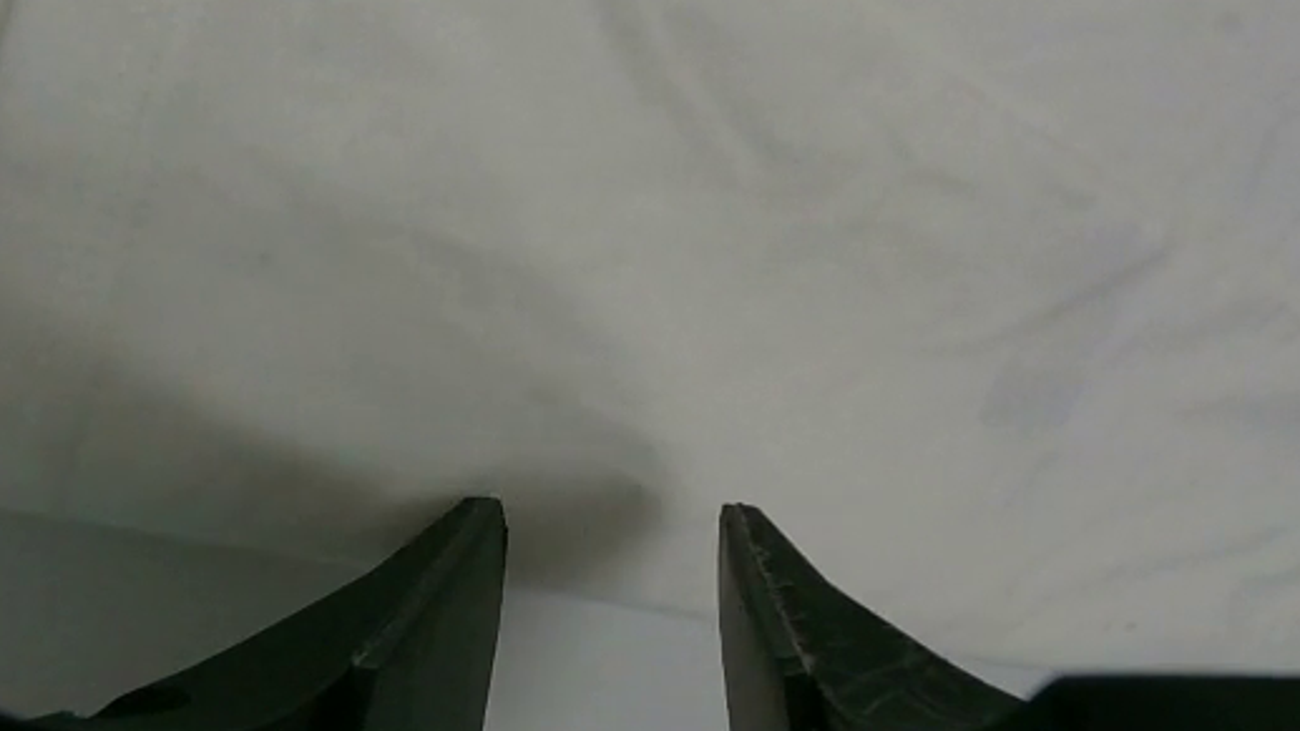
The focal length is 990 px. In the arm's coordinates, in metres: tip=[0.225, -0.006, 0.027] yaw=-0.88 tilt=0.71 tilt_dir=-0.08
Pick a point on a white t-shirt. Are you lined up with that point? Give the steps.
White t-shirt: at (740, 179)
Going straight down, the gripper lands at: (554, 478)
Gap right in the picture ≈ 0.034 m
Gap up in the picture ≈ 0.046 m
Picture right, in the arm's axes = (cos(yaw), sin(yaw)) = (cos(-0.88), sin(-0.88)) = (0.637, -0.771)
Picture up, in the arm's axes = (-sin(yaw), cos(yaw)) = (0.771, 0.637)
Move = gap right × picture right + gap up × picture up = 0.034 × (0.637, -0.771) + 0.046 × (0.771, 0.637) = (0.057, 0.003) m
Target = tip + move = (0.225, -0.006) + (0.057, 0.003) = (0.282, -0.003) m
Distance to move = √(0.057² + 0.003²) = 0.057 m
Lined up (within 0.02 m)? 0.057 ≥ 0.02, so no
